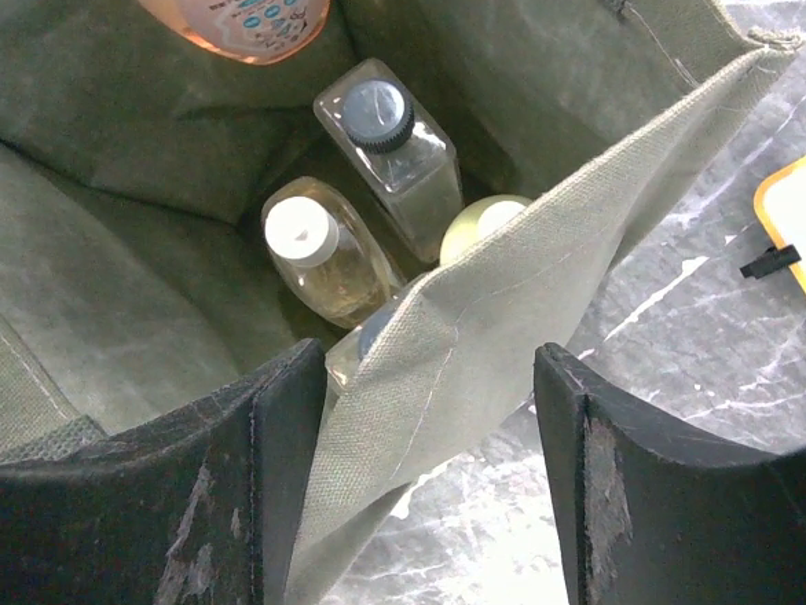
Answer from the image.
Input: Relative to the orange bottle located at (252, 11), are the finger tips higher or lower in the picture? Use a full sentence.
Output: The finger tips are lower in the picture.
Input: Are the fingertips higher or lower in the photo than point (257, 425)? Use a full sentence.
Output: The fingertips are higher in the photo.
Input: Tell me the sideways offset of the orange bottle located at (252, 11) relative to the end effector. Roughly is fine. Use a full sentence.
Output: The lateral move that lines the hand up with the orange bottle located at (252, 11) is 9 cm to the left.
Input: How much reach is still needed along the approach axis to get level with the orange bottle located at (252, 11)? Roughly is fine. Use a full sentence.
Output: Moving straight along its axis, the tool tip reaches the level of the orange bottle located at (252, 11) after 17 cm.
